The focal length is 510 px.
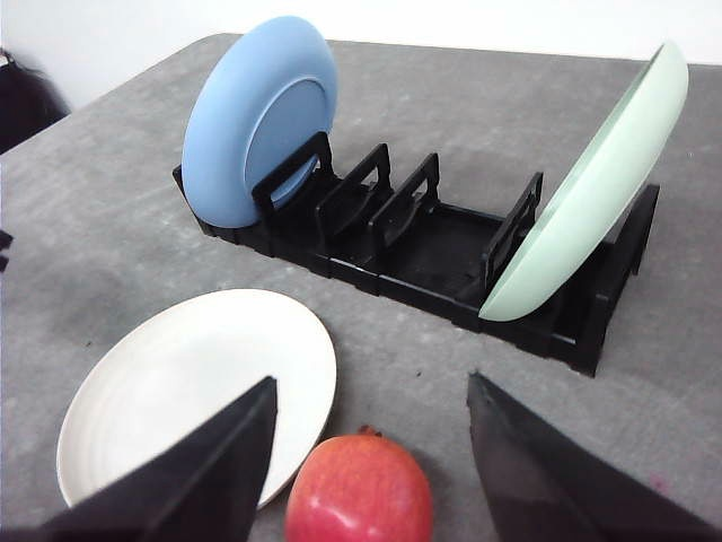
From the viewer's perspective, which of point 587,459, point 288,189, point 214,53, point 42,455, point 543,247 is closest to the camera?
point 587,459

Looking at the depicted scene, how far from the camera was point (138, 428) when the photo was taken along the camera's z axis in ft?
1.259

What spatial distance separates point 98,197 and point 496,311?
1.757 feet

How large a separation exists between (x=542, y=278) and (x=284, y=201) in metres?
0.291

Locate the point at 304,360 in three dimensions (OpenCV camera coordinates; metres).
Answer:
(-0.051, 0.069, 0.388)

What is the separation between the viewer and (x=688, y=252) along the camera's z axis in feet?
1.329

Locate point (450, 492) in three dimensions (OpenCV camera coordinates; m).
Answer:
(0.048, 0.134, 0.309)

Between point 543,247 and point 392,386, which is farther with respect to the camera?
point 392,386

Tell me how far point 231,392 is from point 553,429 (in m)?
0.333

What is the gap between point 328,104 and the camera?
1.563ft

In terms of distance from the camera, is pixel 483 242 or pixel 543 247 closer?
pixel 543 247

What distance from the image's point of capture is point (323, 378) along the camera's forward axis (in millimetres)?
365

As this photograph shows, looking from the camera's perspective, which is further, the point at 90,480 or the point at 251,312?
the point at 251,312

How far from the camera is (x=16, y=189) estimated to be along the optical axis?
684 millimetres

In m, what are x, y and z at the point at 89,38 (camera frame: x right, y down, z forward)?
(-0.660, -0.541, 1.201)

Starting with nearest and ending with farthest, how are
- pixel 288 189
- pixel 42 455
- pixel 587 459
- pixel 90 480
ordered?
pixel 587 459
pixel 90 480
pixel 42 455
pixel 288 189

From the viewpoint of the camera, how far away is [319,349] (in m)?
0.380

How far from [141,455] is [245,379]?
0.285 feet

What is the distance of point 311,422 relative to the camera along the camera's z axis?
34.4 cm

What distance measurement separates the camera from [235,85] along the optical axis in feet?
1.213

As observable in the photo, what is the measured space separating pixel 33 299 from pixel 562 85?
63.2 cm

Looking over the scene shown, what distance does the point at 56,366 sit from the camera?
44.5cm

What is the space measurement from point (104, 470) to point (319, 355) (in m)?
0.168
